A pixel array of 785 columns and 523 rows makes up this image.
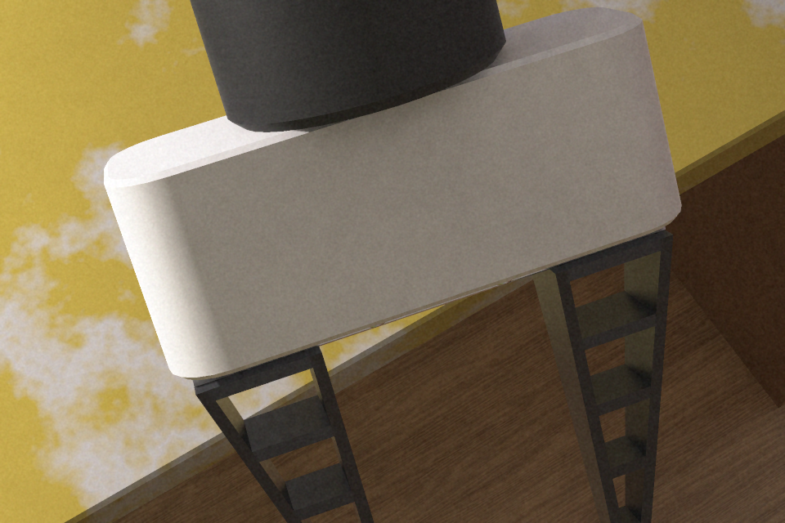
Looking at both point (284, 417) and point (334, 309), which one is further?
point (284, 417)

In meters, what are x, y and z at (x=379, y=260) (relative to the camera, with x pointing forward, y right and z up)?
(0.318, -0.003, 0.000)

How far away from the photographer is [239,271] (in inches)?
12.25

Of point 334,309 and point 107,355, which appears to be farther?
point 107,355

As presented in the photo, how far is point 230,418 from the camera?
0.336m

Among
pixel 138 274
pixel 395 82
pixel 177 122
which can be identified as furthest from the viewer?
pixel 177 122

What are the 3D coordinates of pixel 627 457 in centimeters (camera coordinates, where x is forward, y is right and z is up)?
(36.8, 6.6, -5.5)

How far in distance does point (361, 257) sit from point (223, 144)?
43mm

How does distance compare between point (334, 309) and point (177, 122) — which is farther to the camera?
point (177, 122)

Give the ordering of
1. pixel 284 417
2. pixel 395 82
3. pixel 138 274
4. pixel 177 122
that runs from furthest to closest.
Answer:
pixel 177 122 → pixel 284 417 → pixel 138 274 → pixel 395 82

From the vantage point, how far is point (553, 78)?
1.033 ft

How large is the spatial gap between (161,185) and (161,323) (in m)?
0.036

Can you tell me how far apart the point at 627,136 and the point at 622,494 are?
1220mm

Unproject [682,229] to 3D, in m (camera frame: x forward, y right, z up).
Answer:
(1.525, 0.337, 0.038)

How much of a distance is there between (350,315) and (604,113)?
0.079 meters

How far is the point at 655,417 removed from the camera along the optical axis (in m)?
0.363

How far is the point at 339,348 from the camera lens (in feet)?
1.926

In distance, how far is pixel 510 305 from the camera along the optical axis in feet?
5.203

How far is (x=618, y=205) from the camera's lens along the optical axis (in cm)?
32.7

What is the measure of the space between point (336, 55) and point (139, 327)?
1.061 feet

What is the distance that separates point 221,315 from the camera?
0.313 metres

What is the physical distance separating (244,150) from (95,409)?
0.300 m

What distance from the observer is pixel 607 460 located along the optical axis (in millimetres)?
364
